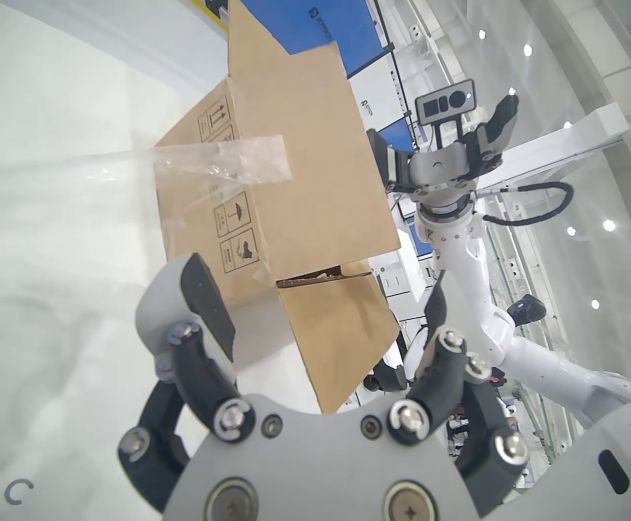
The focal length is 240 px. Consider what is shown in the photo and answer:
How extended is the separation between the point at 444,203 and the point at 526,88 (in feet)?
25.383

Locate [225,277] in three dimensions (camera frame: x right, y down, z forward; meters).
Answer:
(-0.097, 0.016, 0.236)

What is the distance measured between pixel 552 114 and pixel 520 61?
1.418m

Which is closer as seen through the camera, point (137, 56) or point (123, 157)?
point (123, 157)

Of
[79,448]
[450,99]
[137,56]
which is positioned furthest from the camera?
[137,56]

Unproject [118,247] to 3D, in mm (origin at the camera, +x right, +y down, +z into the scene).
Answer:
(-224, -14, 249)

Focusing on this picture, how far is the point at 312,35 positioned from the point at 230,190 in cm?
287.8

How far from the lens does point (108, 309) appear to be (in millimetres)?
227

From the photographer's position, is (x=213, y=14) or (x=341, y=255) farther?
(x=213, y=14)

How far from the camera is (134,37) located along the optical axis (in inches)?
41.25

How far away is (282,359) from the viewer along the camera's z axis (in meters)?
0.415

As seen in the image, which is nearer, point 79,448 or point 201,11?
point 79,448

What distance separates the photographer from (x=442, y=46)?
5049 millimetres

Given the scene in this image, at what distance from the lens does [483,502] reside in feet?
0.168

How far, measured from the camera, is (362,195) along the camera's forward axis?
0.216 metres

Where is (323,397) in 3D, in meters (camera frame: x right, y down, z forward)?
(0.002, 0.115, 0.195)

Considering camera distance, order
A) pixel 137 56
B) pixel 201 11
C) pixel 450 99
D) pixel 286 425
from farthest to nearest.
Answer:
pixel 201 11 > pixel 137 56 > pixel 450 99 > pixel 286 425

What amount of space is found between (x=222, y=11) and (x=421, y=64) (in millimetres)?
4676

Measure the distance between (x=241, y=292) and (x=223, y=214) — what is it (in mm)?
83

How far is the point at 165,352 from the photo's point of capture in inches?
2.97

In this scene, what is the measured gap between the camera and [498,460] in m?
0.057

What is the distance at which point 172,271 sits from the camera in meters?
0.086

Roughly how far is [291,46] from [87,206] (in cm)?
286.9
